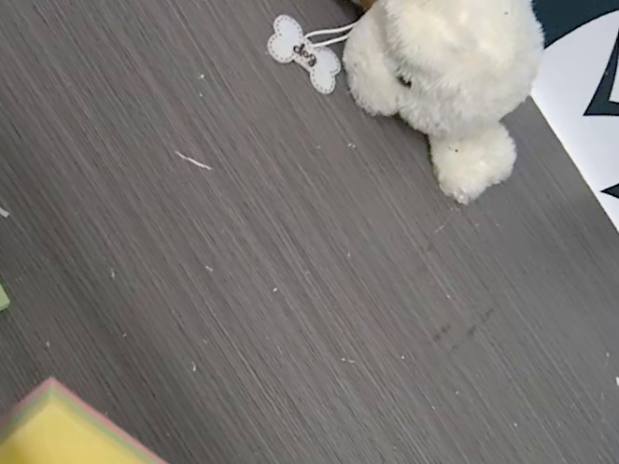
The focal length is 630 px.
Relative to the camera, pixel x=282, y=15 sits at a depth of 44.6 cm.
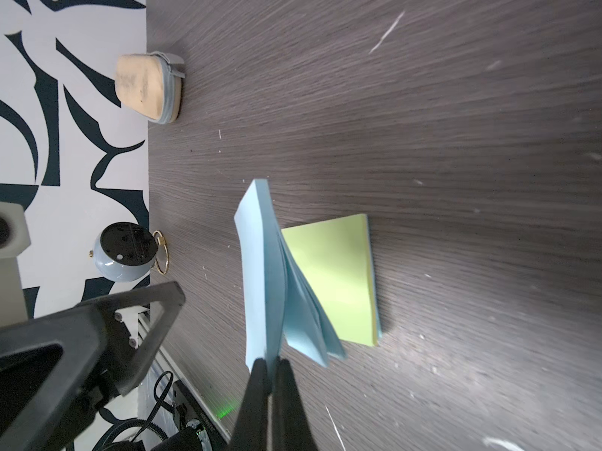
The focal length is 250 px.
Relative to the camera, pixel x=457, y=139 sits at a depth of 13.8 cm.
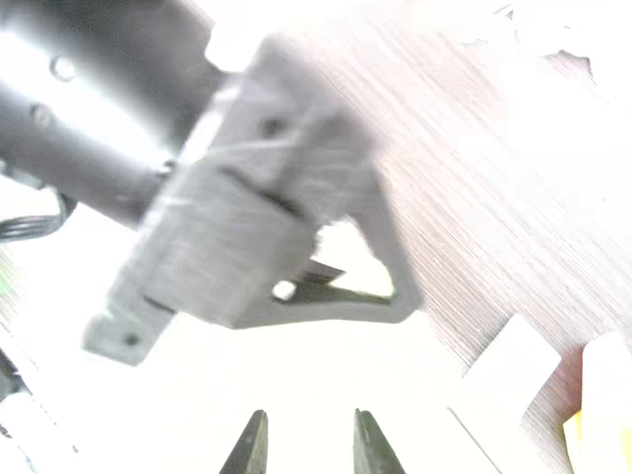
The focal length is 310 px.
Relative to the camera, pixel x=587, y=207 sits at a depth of 29.1 cm.
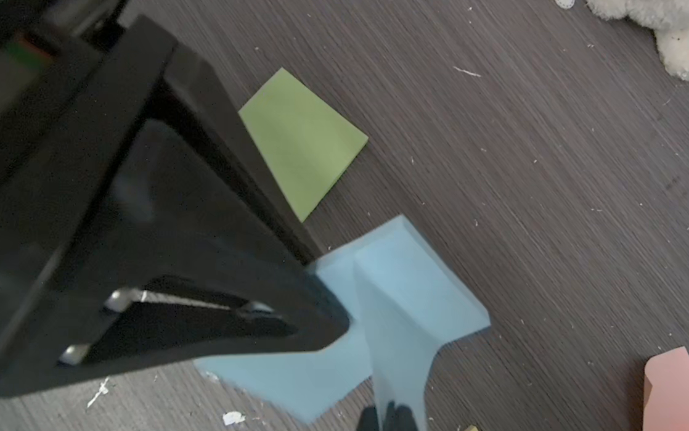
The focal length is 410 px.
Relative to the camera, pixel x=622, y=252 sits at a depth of 28.8 cm.
